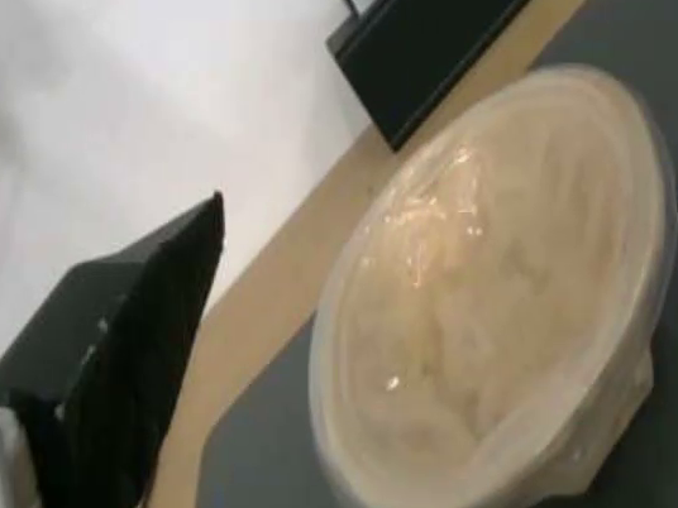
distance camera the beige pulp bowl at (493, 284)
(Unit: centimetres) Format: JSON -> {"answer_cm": 27.8}
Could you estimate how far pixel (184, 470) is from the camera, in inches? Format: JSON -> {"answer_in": 20.3}
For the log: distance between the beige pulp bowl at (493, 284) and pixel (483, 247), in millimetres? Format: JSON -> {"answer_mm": 19}
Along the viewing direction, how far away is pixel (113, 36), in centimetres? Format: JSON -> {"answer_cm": 69.7}
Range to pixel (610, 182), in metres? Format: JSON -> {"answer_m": 0.207}
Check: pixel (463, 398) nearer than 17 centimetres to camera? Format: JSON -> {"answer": false}
